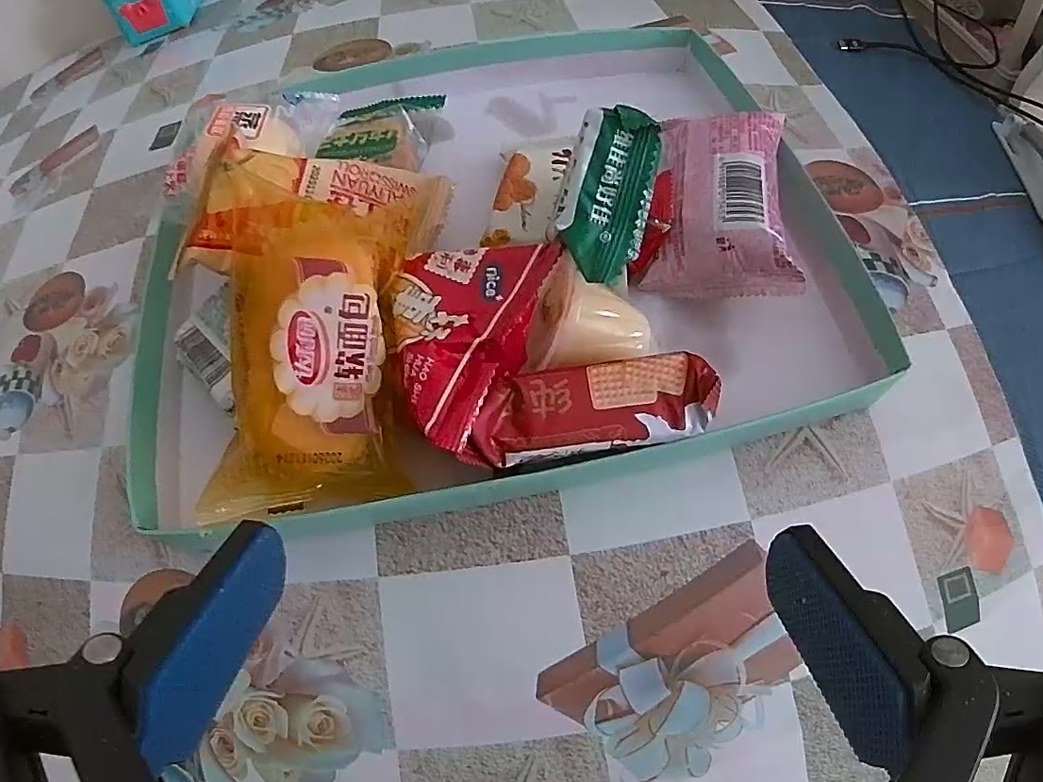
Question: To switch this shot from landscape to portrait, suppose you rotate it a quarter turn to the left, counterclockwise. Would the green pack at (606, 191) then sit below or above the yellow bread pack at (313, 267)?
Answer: above

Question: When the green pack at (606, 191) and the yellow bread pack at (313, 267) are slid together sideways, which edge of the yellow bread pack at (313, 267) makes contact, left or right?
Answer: right

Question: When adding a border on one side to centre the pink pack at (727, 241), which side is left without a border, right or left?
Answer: left

